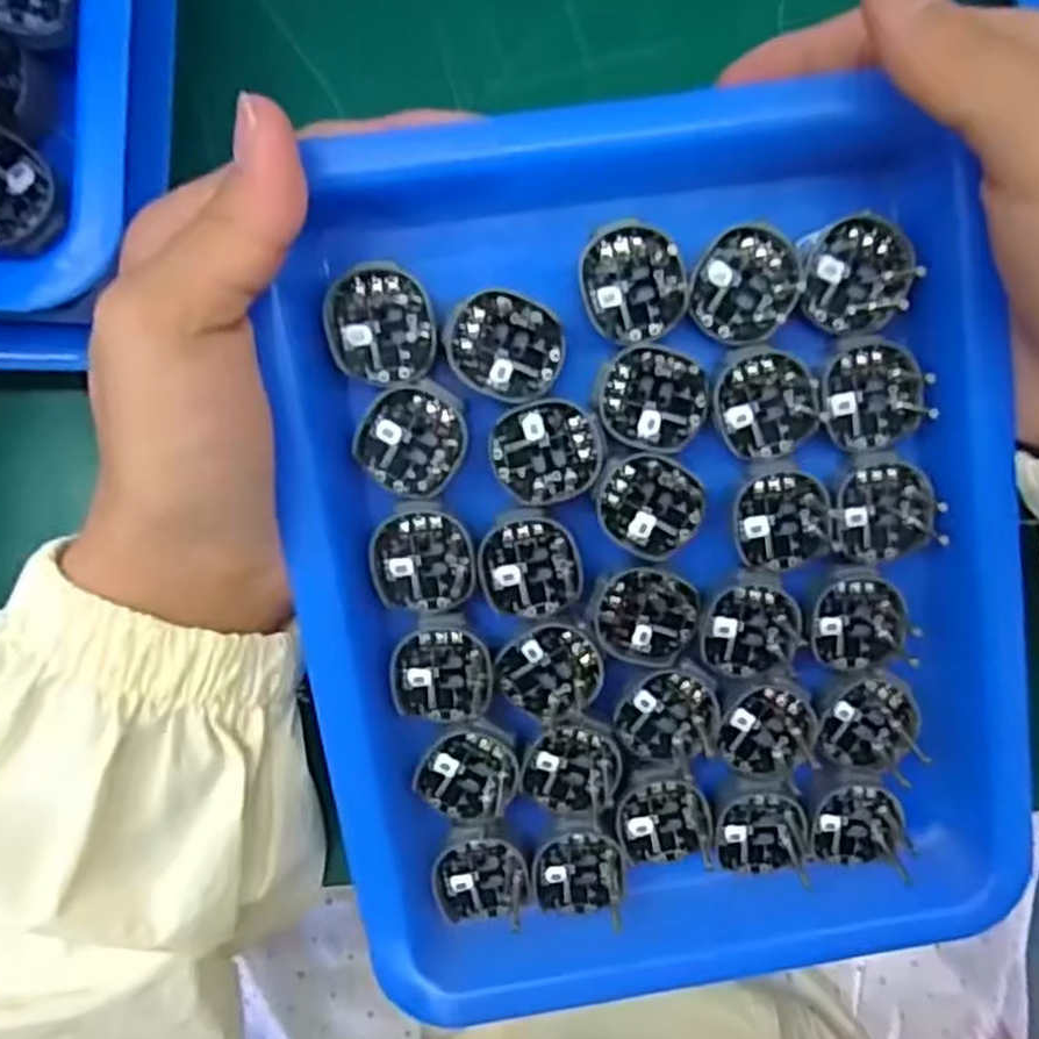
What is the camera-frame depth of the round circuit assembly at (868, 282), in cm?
21.6
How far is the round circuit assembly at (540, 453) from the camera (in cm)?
21.7
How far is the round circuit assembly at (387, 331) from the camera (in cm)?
21.0
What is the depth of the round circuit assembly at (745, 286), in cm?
21.5
